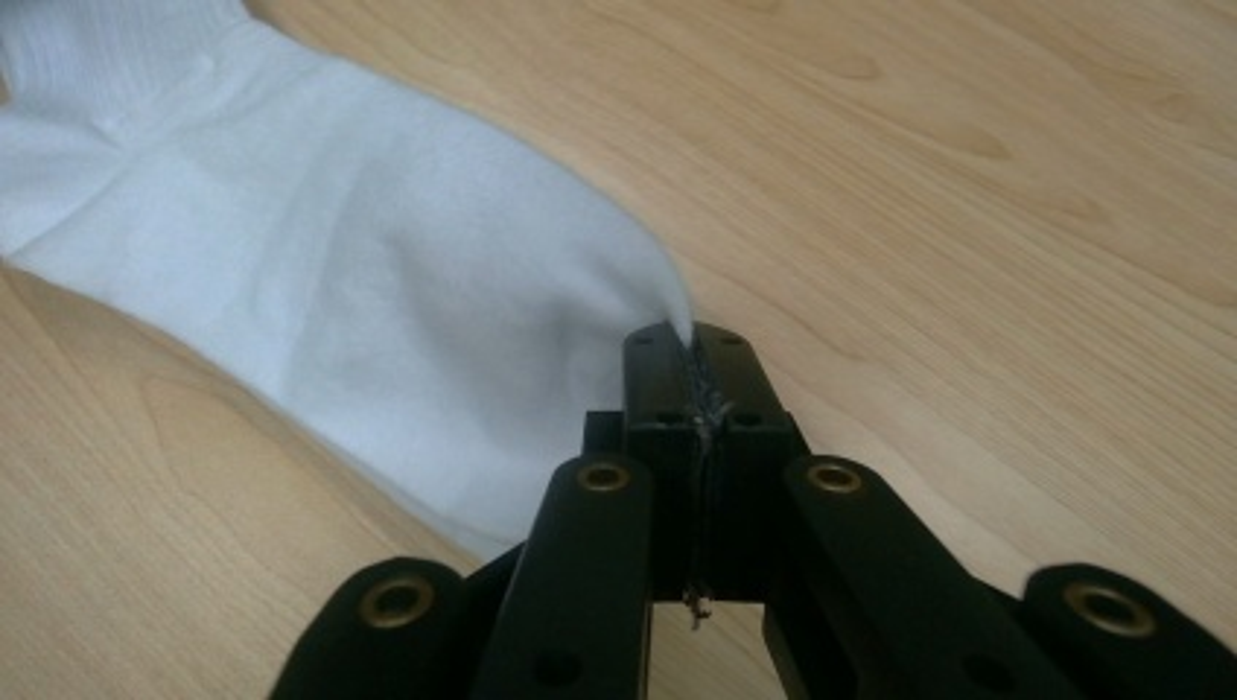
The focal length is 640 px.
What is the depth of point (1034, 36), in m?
0.23
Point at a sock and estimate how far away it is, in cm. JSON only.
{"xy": [363, 263], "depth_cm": 17.5}
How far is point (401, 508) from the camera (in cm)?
16.1
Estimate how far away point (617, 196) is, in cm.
19.5
